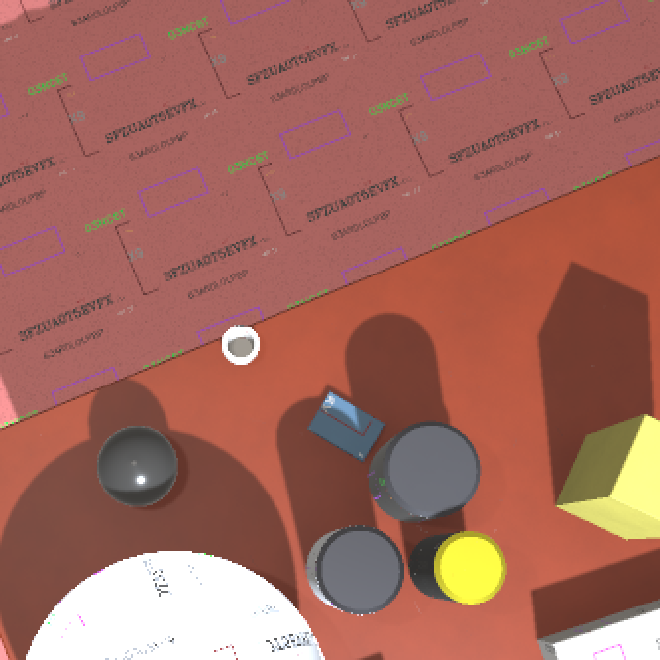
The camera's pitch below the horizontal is 78°.
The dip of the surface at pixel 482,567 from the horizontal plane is 0°.
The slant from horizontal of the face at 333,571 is 0°.
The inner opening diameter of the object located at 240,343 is 2.4 centimetres.
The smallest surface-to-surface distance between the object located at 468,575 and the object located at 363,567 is 2.0 centimetres.
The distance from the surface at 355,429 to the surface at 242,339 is 12.4 centimetres.
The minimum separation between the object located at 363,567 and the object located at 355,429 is 5.8 centimetres.
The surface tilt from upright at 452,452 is 90°.
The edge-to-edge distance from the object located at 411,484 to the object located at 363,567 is 2.5 centimetres.
